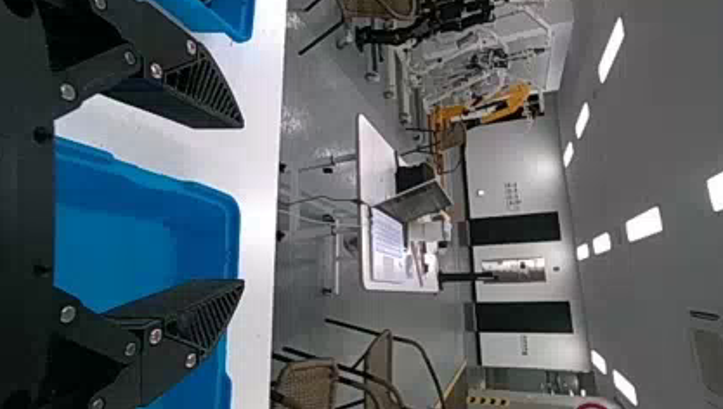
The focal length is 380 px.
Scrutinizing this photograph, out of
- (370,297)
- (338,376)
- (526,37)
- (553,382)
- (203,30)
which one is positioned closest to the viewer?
(203,30)

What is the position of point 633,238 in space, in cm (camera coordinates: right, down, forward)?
(343.7, 42.7, 464.0)

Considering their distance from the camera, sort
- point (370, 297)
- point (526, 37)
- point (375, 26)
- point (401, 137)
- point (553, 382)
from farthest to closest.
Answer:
point (553, 382) → point (526, 37) → point (401, 137) → point (375, 26) → point (370, 297)

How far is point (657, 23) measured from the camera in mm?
3667

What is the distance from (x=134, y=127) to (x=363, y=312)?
8.850 ft

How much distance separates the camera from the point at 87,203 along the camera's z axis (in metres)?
0.354

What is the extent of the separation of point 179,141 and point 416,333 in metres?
4.182

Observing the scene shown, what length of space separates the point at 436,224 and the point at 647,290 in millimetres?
4253

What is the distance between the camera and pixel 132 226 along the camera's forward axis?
40.5 centimetres

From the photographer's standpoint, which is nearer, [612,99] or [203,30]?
[203,30]

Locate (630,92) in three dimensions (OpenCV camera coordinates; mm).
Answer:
(3237, -1348, 4409)

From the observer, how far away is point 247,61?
24.50 inches

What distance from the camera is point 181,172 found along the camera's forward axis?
0.476 metres

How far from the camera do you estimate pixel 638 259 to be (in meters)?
4.571

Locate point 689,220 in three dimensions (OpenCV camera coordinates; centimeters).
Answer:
(305.0, 15.4, 340.6)

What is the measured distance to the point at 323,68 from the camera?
2.699 m

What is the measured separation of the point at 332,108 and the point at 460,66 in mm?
2787

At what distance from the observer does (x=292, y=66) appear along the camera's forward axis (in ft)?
7.551

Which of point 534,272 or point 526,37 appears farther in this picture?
point 534,272

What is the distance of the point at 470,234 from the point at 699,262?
183.69 inches

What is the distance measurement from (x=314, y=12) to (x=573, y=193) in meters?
6.362

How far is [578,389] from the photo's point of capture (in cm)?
690.9

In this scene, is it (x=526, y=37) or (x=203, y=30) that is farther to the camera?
(x=526, y=37)
